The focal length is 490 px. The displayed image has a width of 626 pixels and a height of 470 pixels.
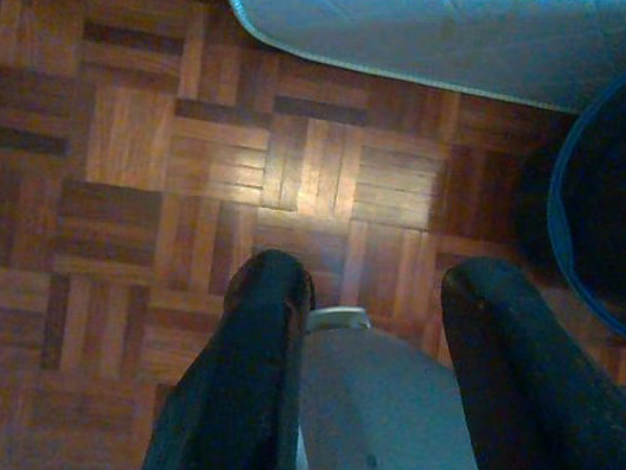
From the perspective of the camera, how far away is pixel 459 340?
9.3cm

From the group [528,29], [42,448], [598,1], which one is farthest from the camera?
[42,448]

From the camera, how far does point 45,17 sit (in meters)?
0.62

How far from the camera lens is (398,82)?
0.64 metres

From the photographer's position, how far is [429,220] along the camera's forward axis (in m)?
0.64

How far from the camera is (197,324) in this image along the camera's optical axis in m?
0.62

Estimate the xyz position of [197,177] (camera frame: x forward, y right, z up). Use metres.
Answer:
(0.625, -0.149, 0.073)

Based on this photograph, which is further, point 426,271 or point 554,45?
point 426,271

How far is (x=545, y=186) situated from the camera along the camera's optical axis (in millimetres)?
487

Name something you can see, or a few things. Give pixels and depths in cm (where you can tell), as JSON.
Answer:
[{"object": "bin", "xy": [593, 222]}, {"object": "open parquet", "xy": [173, 159], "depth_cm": 62.4}]

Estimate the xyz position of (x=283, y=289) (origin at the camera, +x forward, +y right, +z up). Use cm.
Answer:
(8.4, -0.5, -1.0)

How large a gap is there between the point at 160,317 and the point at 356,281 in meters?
0.26

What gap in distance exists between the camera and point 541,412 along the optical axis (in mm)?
58

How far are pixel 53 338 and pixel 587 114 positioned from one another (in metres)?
0.66

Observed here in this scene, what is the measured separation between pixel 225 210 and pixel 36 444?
380 millimetres

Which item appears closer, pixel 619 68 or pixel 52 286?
pixel 619 68

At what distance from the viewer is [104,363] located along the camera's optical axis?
2.010 ft

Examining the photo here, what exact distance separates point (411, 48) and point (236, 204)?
0.938 ft
